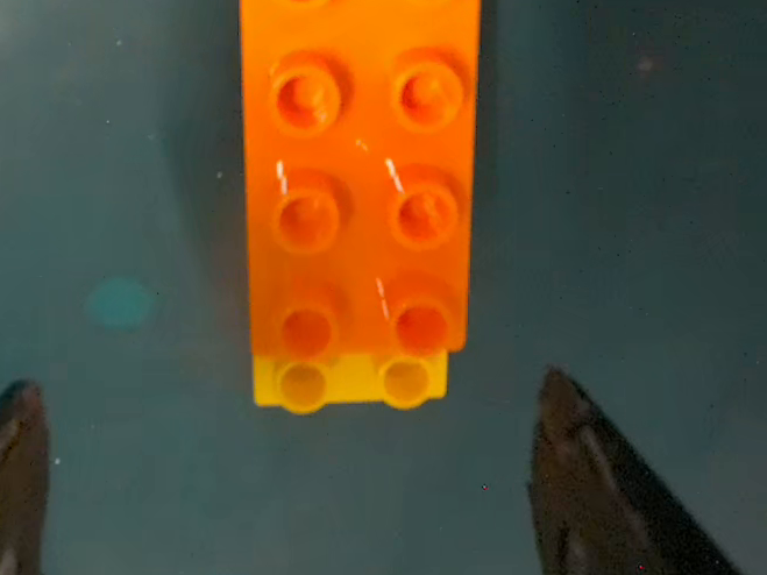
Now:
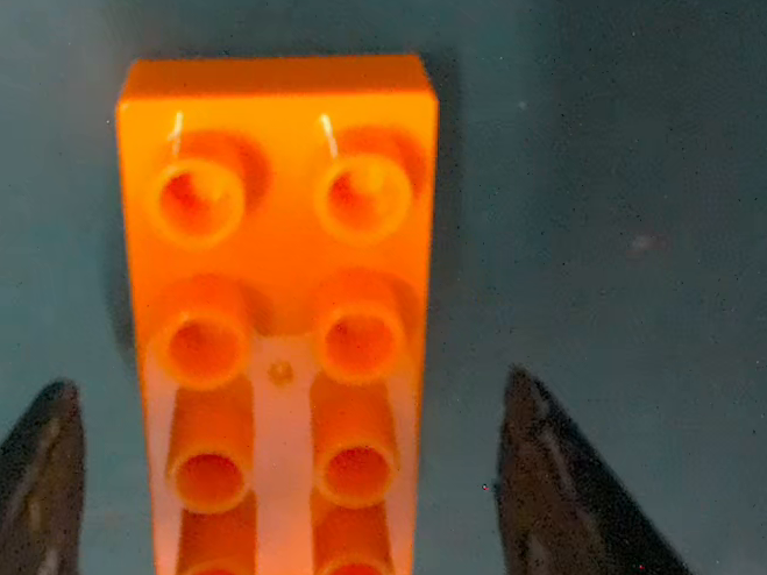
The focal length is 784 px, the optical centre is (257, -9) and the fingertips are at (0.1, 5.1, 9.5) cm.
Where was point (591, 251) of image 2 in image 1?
[606, 72]
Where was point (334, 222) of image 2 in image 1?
out of view
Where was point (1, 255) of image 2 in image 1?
[120, 76]
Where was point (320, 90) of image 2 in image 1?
out of view
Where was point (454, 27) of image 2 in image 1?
out of view
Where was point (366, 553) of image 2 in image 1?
[436, 286]
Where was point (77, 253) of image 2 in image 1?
[182, 73]
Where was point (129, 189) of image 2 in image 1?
out of view
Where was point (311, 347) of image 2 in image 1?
[386, 113]
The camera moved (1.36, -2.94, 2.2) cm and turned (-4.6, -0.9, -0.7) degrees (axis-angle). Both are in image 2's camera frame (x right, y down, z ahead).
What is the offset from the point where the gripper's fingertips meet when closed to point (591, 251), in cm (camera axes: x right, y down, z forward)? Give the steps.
Same point in image 1: (606, 72)
Lens distortion: small
Corrected for the turn = (606, 72) rotated by (4.6, 0.9, 0.7) degrees = (618, 13)
Shift in y = 13 - 251 = -238 px
Pixels from centre = 13 - (-9) = 22 px
Depth = (focal length · move down - pixels from centre · move ahead) / shift = (784 · (-2.94) - 22 · 2.2) / (-238) = (-2304.96 - 48.4) / (-238) = -2353.36 / (-238) = 9.9 cm
Right of the camera ≈ 4.2 cm
Down from the camera ≈ 3.1 cm
From the fingertips = (right, down, depth) - fingertips = (4.2, 3.1, 9.9) - (0.1, 5.1, 9.5) = (4.1, -2.0, 0.4) cm
Is that point where the fingertips would close? maybe
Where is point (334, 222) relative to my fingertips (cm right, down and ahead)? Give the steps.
Same point in image 1: out of view, so can't triangulate
Depth by eye ≈ 7.8 cm
Right of the camera ≈ 0.8 cm
Down from the camera ≈ 2.1 cm
From the fingertips = (right, down, depth) - fingertips = (0.8, 2.1, 7.8) - (0.1, 5.1, 9.5) = (0.7, -3.0, -1.7) cm
Is that point where the fingertips would close? no
